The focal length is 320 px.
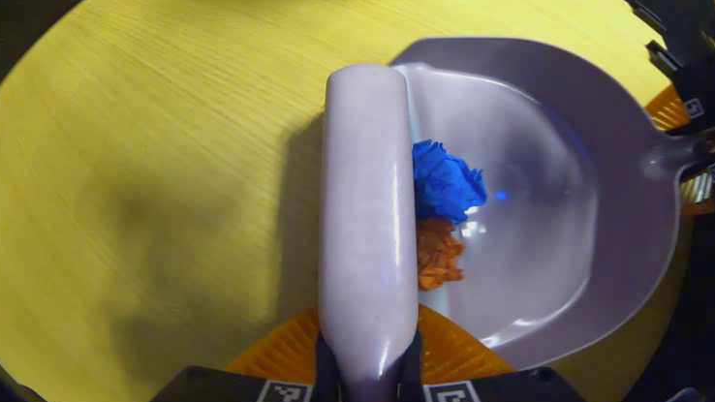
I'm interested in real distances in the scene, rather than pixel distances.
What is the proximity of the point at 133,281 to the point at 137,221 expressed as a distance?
5.0 cm

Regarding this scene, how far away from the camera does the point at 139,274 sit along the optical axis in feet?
0.569

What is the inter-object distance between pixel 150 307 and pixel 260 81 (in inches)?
7.91

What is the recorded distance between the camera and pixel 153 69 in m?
0.199

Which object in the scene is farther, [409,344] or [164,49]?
[164,49]

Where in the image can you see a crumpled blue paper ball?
(445, 180)

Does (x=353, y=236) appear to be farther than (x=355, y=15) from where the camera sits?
No

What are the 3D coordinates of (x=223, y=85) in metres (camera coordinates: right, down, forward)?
(-0.100, -0.094, 0.198)

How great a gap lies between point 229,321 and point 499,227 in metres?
0.182

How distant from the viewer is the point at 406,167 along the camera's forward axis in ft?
0.407

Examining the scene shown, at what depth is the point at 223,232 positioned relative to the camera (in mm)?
180

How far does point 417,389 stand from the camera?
0.238ft

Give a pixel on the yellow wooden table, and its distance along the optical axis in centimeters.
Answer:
[133,132], 18.9 centimeters

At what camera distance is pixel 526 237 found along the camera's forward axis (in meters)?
0.178

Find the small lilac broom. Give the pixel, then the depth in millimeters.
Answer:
(367, 199), 117 millimeters

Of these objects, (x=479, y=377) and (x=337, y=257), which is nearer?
(x=479, y=377)

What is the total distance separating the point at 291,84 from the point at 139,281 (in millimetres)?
193

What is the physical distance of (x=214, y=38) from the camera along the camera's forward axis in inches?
8.21

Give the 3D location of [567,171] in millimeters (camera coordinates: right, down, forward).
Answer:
(148, -19, 182)

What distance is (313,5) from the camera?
8.36 inches
